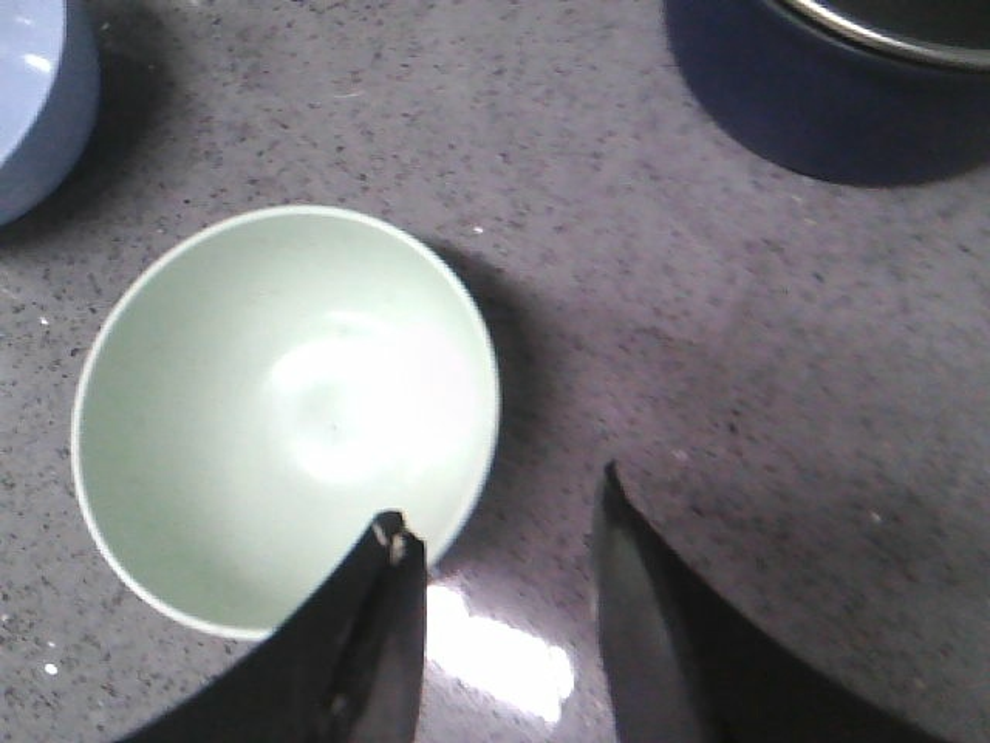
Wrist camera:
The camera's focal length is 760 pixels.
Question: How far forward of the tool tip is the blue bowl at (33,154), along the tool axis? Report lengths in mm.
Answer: approximately 183 mm

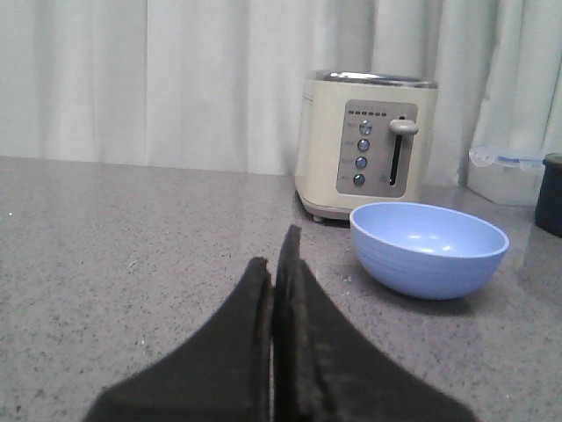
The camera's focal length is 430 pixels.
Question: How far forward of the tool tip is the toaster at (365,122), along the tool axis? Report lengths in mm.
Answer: approximately 389 mm

